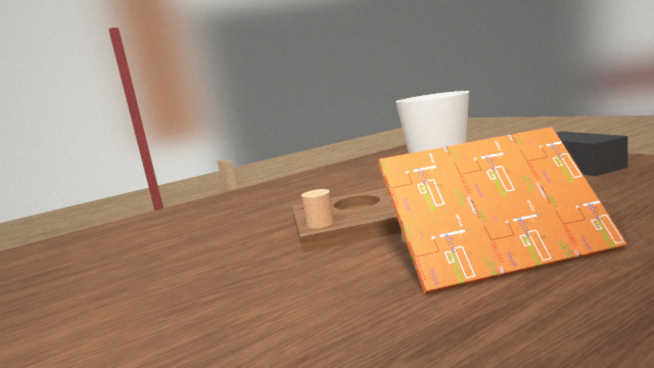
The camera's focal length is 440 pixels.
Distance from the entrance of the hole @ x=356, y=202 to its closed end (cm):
1
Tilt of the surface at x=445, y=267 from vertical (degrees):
44
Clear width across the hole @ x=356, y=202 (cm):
5
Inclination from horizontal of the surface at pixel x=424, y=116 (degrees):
83
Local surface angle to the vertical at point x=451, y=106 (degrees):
7
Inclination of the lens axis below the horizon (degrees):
13
